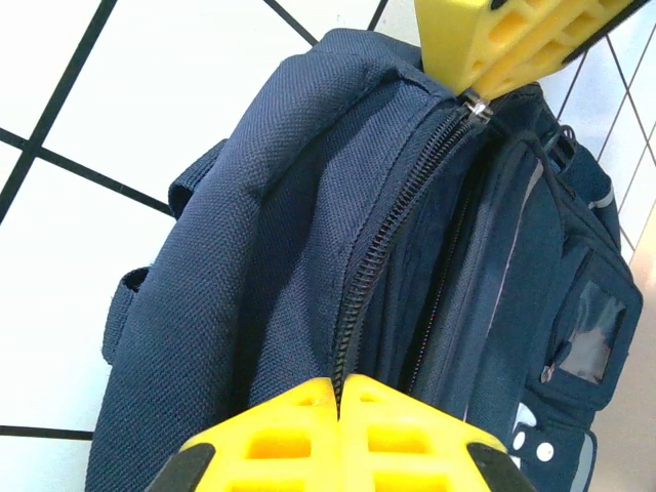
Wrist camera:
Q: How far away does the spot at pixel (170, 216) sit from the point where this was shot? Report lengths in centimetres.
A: Estimated at 16.8 centimetres.
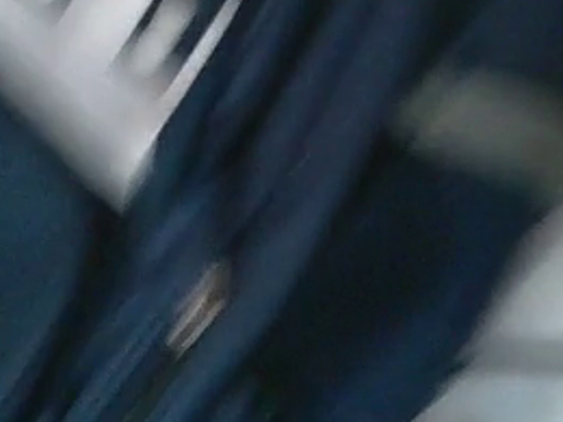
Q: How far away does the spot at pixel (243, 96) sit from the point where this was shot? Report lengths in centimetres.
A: Estimated at 21.6 centimetres.
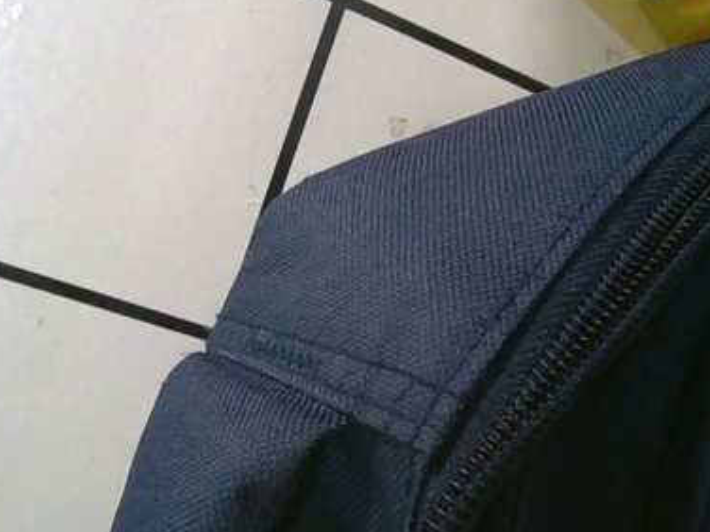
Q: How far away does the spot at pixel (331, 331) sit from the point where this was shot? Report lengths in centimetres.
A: Estimated at 10.0 centimetres.
